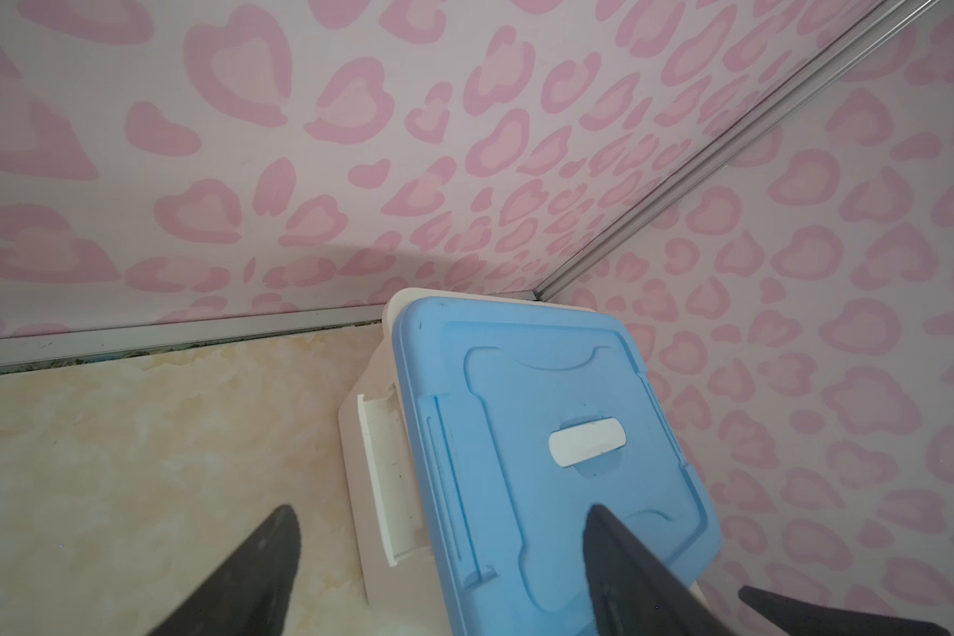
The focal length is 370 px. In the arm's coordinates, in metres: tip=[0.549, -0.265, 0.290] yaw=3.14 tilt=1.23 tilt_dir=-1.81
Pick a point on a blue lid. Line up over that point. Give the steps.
Blue lid: pixel (508, 373)
Going straight down, the gripper lands at: (310, 575)
Gap right in the image ≈ 0.130 m
Gap up in the image ≈ 0.132 m
Image right, in the arm's axes = (cos(yaw), sin(yaw)) = (cos(3.14), sin(3.14)) = (-1.000, 0.002)
Image up, in the arm's axes = (-sin(yaw), cos(yaw)) = (-0.002, -1.000)
Move = gap right × image right + gap up × image up = 0.130 × (-1.000, 0.002) + 0.132 × (-0.002, -1.000) = (-0.130, -0.132) m
Goal = tip + move = (0.549, -0.265) + (-0.130, -0.132) = (0.419, -0.397) m
Distance to move = √((-0.130)² + (-0.132)²) = 0.185 m
Lined up before moving (within 0.02 m)? 0.185 ≥ 0.02, so no
